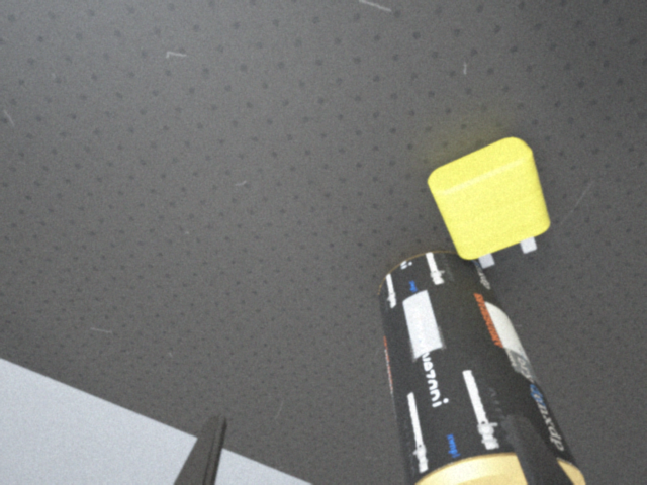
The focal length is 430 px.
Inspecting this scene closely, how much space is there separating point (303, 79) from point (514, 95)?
0.307ft

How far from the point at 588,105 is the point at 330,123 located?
4.61 inches

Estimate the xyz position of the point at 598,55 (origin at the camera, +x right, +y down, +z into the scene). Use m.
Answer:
(0.116, -0.079, 0.180)

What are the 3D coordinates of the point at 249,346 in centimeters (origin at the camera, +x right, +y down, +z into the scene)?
(-5.1, 7.1, 29.1)

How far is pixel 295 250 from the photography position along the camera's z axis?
0.242 metres

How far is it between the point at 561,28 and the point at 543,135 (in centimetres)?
4.6

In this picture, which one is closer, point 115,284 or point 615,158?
point 615,158

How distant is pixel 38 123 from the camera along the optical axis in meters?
0.198

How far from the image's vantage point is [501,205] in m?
0.196

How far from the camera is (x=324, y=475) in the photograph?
401 millimetres

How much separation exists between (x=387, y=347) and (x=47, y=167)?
7.60 inches

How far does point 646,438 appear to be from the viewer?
36.1 centimetres

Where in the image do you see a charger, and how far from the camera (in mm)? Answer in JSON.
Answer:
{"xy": [491, 200], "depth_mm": 194}

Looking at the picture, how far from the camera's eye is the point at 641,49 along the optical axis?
178 mm

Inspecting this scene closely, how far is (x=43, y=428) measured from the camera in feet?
6.420

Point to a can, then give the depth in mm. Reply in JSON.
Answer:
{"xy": [459, 376], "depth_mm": 173}

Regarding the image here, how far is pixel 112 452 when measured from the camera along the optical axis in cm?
208.1

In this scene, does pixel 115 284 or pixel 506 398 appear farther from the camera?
pixel 115 284

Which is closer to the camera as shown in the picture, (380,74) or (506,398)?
(506,398)
